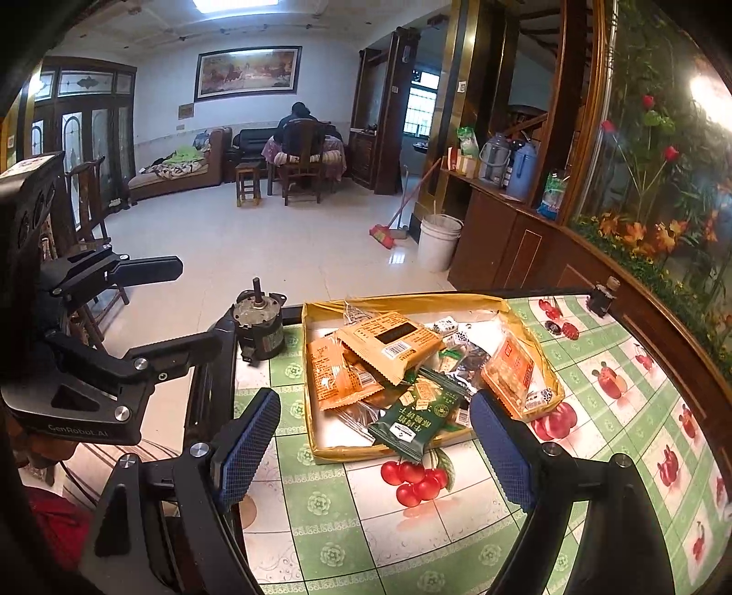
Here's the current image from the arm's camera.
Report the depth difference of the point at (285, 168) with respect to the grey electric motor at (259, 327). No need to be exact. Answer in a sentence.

The depth gap between the grey electric motor at (259, 327) and the farther point at (285, 168) is 96 inches.

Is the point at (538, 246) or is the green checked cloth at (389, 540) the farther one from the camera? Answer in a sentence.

From the camera's viewpoint, the farther of the point at (538, 246) and the green checked cloth at (389, 540) is the point at (538, 246).

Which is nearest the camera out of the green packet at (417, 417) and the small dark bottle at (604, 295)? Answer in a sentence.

Of the green packet at (417, 417) and the small dark bottle at (604, 295), nearest the camera position is the green packet.

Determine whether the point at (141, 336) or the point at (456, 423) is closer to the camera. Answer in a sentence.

Of the point at (141, 336) and the point at (456, 423), the lower depth value goes to the point at (456, 423).

